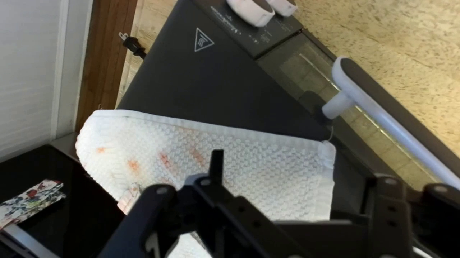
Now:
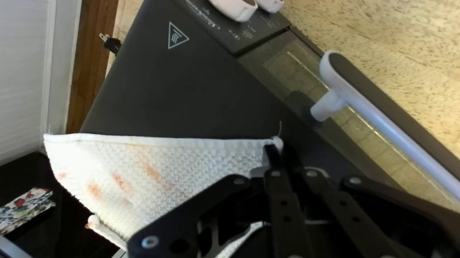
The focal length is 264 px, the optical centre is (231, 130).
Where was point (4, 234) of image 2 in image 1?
[17, 223]
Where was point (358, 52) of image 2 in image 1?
[366, 54]
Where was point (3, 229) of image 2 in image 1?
[16, 218]
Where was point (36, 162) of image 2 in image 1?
[48, 154]
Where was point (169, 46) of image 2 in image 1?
[196, 49]
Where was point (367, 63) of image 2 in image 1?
[375, 65]
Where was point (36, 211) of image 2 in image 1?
[47, 202]
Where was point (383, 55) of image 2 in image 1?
[391, 57]
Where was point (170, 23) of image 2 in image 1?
[197, 29]
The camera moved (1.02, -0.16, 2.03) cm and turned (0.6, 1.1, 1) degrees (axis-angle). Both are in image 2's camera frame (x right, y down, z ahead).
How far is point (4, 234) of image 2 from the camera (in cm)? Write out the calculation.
In image 1: (17, 223)
Lens distortion: small
With the camera's turn undone = (17, 223) rotated by (-0.6, -1.1, -1) degrees = (9, 231)
Disparity in x = 9 - 4 = 5 px, too small to triangulate
Estimated depth ~ 130.1 cm
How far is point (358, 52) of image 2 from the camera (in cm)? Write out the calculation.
In image 1: (366, 54)
Lens distortion: small
With the camera's turn undone = (366, 54) rotated by (-0.6, -1.1, -1) degrees = (358, 55)
Disparity in y = 55 - 52 = 3 px, too small to triangulate
Estimated depth ~ 32.3 cm
